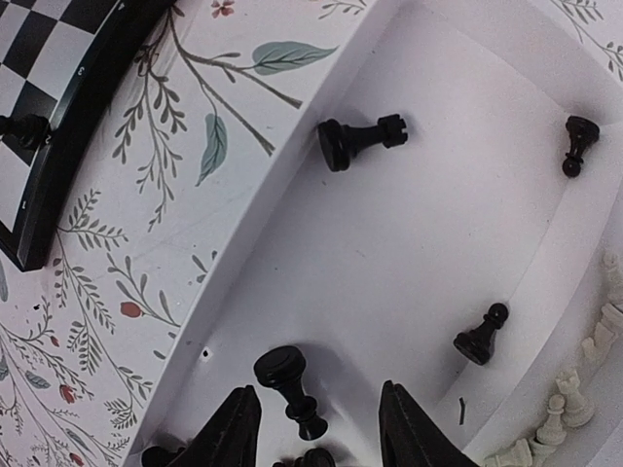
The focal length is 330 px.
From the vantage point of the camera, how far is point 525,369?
0.289 feet

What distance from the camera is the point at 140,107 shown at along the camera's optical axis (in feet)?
0.39

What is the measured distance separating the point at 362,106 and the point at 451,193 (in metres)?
0.04

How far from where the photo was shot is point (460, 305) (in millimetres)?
117

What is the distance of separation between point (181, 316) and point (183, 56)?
106 mm

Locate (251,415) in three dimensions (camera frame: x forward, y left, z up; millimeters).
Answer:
(87, 18, -55)

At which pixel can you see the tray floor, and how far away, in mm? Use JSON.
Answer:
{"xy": [409, 224], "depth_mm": 116}

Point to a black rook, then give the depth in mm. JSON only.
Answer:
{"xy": [359, 141], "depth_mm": 104}

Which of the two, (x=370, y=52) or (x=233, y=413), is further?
(x=370, y=52)

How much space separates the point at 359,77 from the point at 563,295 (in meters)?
0.11

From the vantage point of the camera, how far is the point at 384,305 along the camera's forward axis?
0.388 ft

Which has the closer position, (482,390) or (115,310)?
(482,390)

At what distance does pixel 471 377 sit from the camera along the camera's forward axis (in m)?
0.11

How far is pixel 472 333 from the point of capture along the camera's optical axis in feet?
0.36

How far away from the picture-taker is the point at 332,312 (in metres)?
0.12

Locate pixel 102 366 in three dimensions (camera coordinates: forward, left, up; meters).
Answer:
(0.129, 0.101, -0.065)

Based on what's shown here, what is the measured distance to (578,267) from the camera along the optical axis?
0.288 ft

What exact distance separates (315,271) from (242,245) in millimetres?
28

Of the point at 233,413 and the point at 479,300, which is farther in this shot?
the point at 479,300
